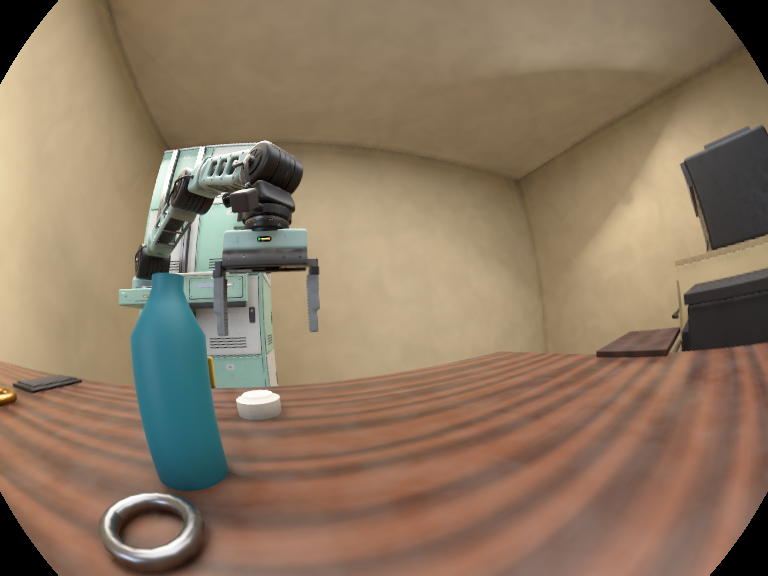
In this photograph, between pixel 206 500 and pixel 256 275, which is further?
pixel 256 275

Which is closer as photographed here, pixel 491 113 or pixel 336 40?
pixel 336 40

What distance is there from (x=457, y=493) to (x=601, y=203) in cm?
374.8

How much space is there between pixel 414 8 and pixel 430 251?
2453 millimetres

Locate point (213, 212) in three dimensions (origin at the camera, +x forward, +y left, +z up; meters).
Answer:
(0.871, 0.687, 0.304)

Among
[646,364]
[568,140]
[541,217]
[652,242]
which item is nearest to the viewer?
[646,364]

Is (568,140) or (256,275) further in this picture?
(568,140)

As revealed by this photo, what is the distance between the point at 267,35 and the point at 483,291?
3475 mm

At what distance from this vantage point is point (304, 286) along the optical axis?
7.943 feet

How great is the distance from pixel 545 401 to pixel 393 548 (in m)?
0.231

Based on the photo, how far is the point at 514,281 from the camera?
335.0 cm

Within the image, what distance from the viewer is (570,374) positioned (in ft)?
0.977

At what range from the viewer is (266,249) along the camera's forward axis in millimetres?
301

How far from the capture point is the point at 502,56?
4.827 ft

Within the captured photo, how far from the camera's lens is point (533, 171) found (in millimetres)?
3405

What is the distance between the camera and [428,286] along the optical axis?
9.401 feet

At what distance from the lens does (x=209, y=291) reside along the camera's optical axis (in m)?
0.778

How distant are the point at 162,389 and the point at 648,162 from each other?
3.816 meters

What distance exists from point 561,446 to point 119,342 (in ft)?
8.792

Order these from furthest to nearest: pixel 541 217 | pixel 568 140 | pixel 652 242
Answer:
pixel 541 217 → pixel 568 140 → pixel 652 242

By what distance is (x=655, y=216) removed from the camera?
5.596 ft

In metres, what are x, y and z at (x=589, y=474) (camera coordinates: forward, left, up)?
(0.093, -0.122, -0.111)

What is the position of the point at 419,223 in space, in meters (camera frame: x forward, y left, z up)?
(2.954, -0.411, 0.747)
